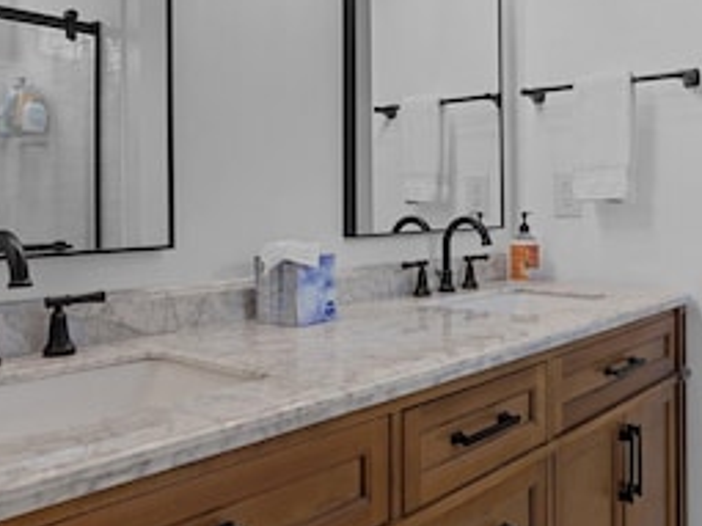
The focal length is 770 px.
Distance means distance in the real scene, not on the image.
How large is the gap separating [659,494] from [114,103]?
152 centimetres

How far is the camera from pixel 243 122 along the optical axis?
64.8 inches

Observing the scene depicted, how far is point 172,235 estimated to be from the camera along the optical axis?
152 centimetres

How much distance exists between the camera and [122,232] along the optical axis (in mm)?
1457

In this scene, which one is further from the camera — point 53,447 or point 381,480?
point 381,480

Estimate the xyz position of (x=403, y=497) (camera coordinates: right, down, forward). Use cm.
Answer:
(8, 33, 114)

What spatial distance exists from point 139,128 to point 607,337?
1.04m

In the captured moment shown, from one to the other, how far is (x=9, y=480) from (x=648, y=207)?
1781 millimetres

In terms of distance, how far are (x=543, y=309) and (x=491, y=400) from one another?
550mm

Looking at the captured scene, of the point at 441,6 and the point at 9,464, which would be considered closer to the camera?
the point at 9,464

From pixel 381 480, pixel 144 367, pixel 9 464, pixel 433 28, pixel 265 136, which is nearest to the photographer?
pixel 9 464

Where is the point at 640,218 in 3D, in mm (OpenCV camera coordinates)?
(820, -126, 2090)

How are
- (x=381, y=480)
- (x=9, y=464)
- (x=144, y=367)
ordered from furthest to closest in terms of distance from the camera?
(x=144, y=367)
(x=381, y=480)
(x=9, y=464)

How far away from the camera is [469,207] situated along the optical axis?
2.21 m

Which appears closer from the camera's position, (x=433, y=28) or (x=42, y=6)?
(x=42, y=6)

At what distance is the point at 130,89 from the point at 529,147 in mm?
1319

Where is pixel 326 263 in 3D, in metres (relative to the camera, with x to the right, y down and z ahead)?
(-0.04, -0.01, 1.60)

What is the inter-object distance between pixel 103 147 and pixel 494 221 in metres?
1.23

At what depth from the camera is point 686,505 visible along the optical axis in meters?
2.05

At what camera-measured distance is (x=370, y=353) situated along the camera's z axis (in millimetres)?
1279

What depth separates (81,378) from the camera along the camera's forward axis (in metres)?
1.28

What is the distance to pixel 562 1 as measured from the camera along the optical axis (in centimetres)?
222

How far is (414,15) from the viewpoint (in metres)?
2.00
